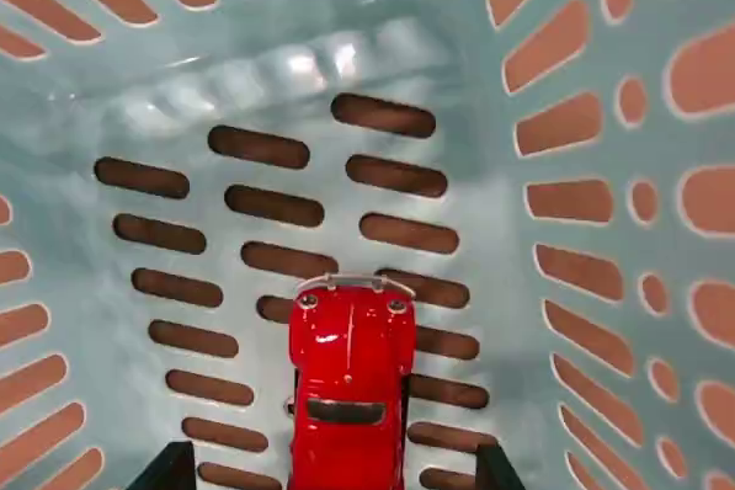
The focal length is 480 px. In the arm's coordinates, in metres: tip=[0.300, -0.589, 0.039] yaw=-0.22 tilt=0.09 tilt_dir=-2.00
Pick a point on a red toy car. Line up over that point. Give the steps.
Red toy car: at (351, 414)
Going straight down, the gripper lands at: (338, 450)
Gap right in the image ≈ 0.004 m
Gap up in the image ≈ 0.013 m
Image right, in the arm's axes = (cos(yaw), sin(yaw)) = (cos(-0.22), sin(-0.22)) = (0.976, -0.218)
Image up, in the arm's axes = (-sin(yaw), cos(yaw)) = (0.218, 0.976)
Move = gap right × image right + gap up × image up = 0.004 × (0.976, -0.218) + 0.013 × (0.218, 0.976) = (0.007, 0.012) m
New position = tip + move = (0.300, -0.589) + (0.007, 0.012) = (0.307, -0.577) m
Distance to move = √(0.007² + 0.012²) = 0.014 m
Lined up to begin with (within 0.02 m)? 0.014 < 0.02, so yes
